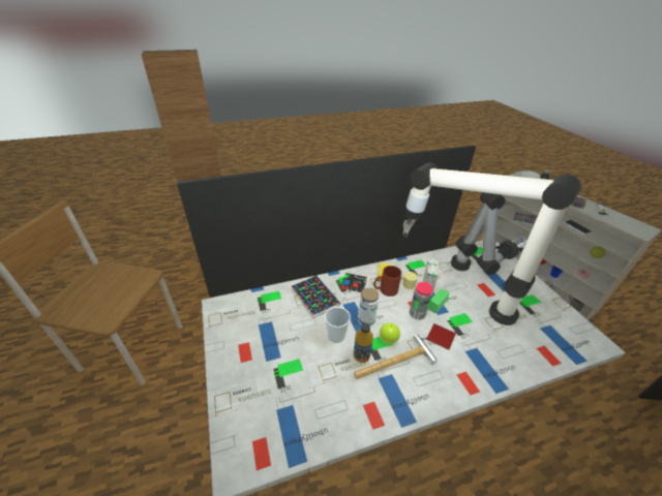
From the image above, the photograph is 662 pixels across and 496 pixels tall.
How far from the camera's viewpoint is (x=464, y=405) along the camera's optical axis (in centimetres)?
103.2

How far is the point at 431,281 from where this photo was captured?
1.26m

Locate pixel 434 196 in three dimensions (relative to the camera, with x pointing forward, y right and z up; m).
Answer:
(1.829, 0.558, 0.275)

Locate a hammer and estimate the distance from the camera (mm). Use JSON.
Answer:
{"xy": [399, 359], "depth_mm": 1126}

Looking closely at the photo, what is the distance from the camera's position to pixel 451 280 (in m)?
1.46

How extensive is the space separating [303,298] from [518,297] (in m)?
0.77

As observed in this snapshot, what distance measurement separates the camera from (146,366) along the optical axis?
191.1 cm

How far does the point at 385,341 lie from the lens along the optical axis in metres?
1.18

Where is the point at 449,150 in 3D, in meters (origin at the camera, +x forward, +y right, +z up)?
(1.672, 0.581, 0.480)

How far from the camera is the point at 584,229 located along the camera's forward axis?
82.22 inches

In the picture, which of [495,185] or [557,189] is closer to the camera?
[557,189]

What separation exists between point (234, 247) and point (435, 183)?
949 millimetres

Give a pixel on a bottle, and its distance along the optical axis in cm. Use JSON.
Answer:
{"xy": [363, 343], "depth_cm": 107.1}

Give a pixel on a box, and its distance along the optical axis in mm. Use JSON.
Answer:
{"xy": [354, 282], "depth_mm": 1394}

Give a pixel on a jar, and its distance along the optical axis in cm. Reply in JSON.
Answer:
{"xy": [421, 301], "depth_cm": 121.7}

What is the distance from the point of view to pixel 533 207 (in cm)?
230.0

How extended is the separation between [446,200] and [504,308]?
0.78 m

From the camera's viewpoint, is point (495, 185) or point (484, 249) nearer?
point (495, 185)

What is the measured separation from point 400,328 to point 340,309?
9.70 inches

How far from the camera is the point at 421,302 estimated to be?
122.0cm

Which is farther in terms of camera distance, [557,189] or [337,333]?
[337,333]
